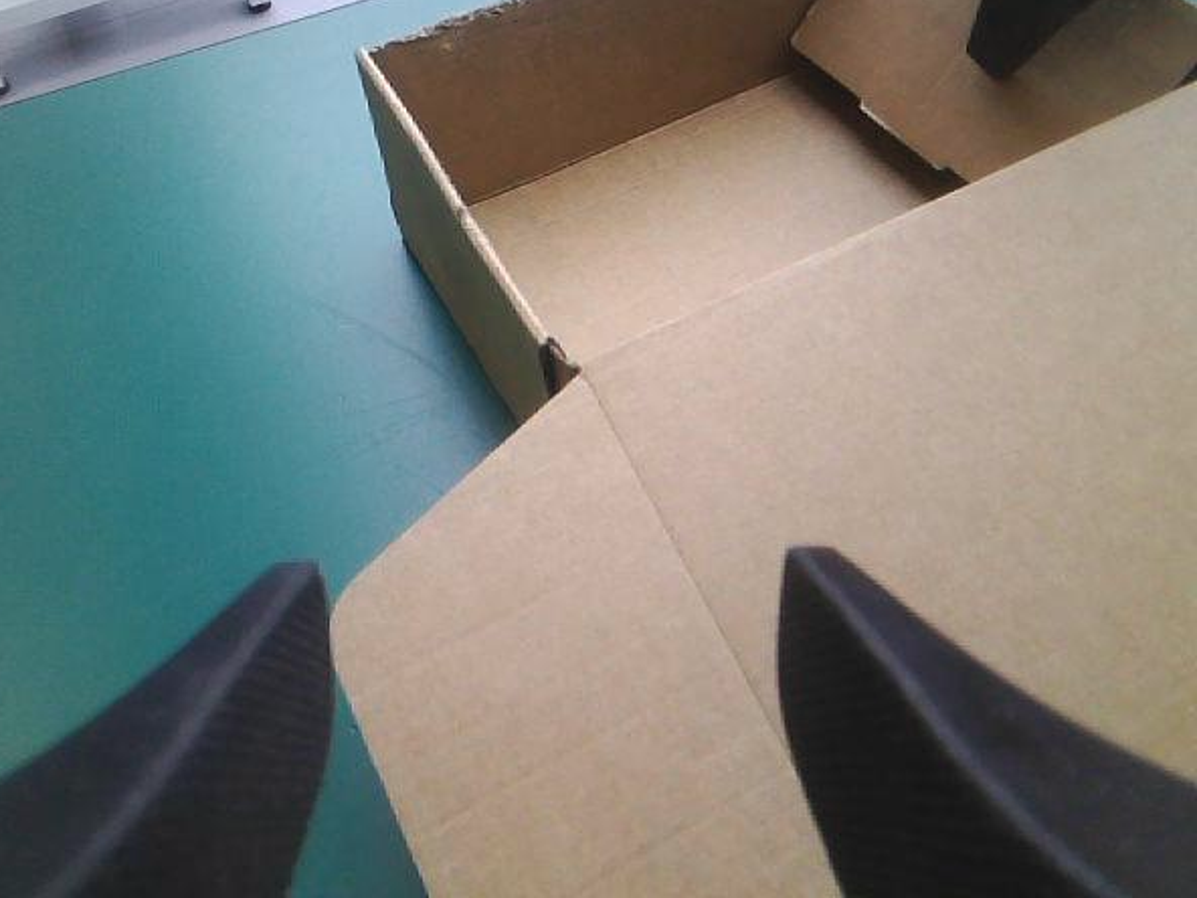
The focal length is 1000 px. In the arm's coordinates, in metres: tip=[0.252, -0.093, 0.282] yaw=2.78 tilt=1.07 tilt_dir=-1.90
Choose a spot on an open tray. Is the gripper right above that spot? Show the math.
Open tray: at (692, 211)
Going straight down, the gripper lands at: (587, 861)
Error right in the picture ≈ 0.060 m
Error up in the picture ≈ 0.300 m
Picture right, in the arm's axes = (cos(yaw), sin(yaw)) = (cos(2.78), sin(2.78)) = (-0.935, 0.354)
Picture up, in the arm's axes = (-sin(yaw), cos(yaw)) = (-0.354, -0.935)
Move = error right × picture right + error up × picture up = 0.060 × (-0.935, 0.354) + 0.300 × (-0.354, -0.935) = (-0.162, -0.259) m
New position = tip + move = (0.252, -0.093) + (-0.162, -0.259) = (0.090, -0.352) m
Distance to move = √((-0.162)² + (-0.259)²) = 0.305 m
Lined up (within 0.02 m)? 0.305 ≥ 0.02, so no
